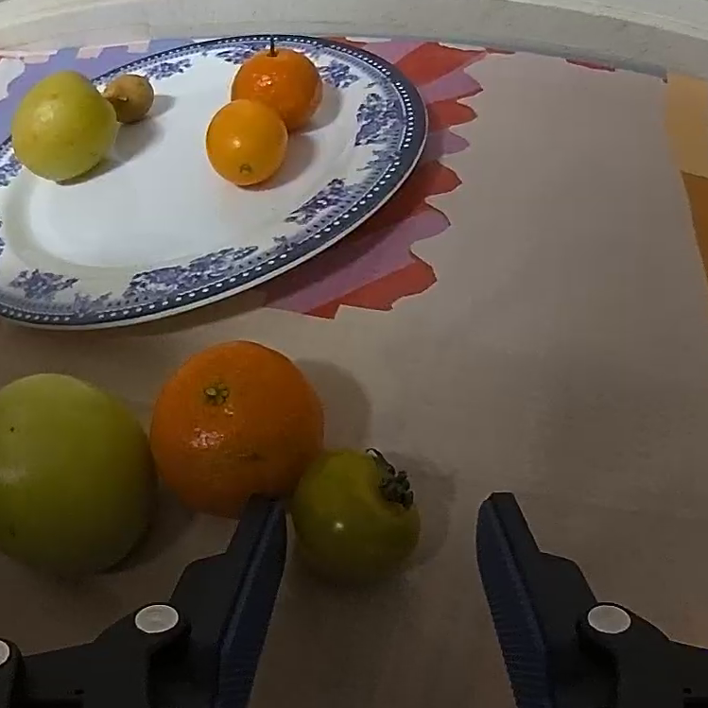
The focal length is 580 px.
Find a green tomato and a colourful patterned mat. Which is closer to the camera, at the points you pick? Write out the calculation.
Green tomato: pixel (354, 513), depth ≈ 11.5 cm
Colourful patterned mat: pixel (656, 317), depth ≈ 17.6 cm
Comparison: 11.5 < 17.6
Closer: green tomato
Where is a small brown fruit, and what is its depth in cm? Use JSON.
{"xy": [129, 96], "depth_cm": 24.9}
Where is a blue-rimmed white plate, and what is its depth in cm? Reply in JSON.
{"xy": [146, 230], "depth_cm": 20.8}
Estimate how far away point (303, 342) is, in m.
0.17
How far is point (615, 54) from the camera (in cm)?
25.9
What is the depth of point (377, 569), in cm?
11.8
